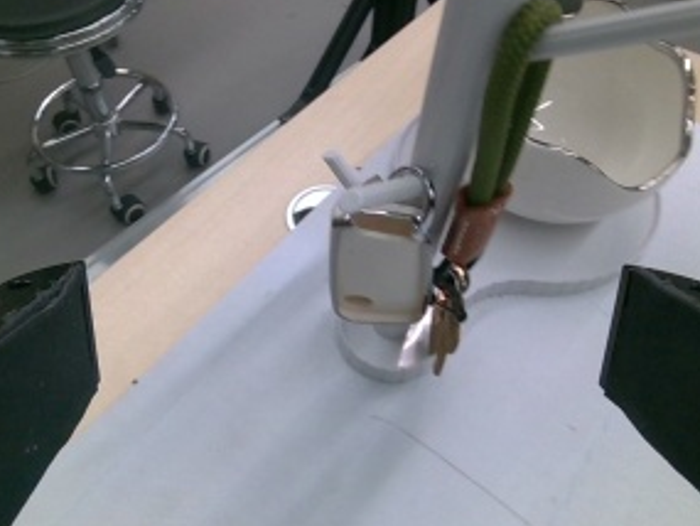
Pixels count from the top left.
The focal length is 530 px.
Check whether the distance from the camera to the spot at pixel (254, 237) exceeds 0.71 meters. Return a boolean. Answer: False
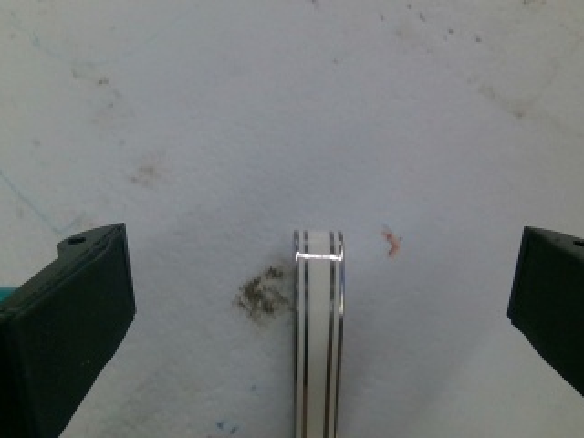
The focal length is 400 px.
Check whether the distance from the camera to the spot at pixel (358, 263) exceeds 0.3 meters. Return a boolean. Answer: False
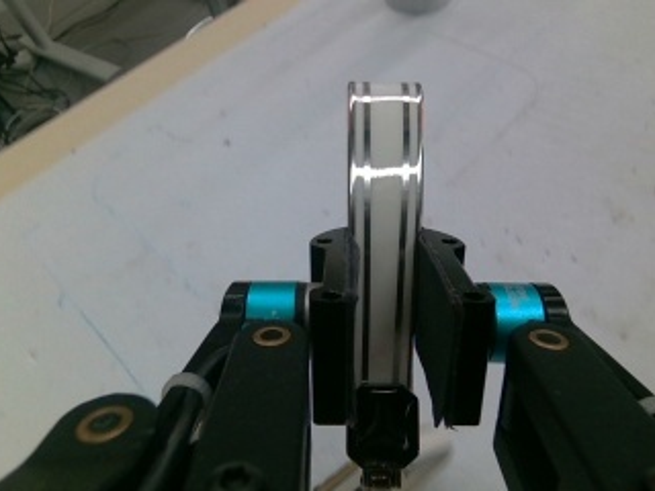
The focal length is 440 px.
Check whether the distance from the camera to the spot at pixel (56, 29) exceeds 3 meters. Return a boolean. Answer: False
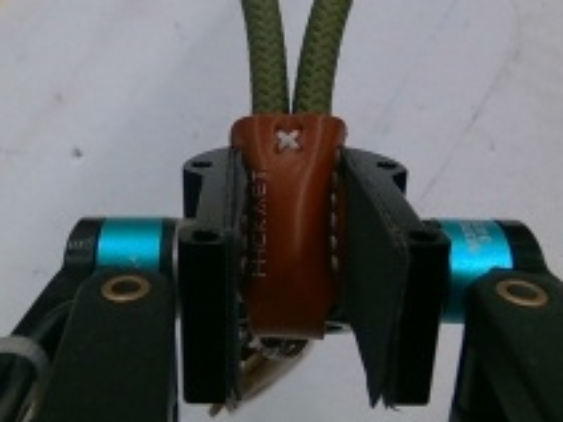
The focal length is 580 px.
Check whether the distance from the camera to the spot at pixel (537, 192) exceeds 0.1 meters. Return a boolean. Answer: True
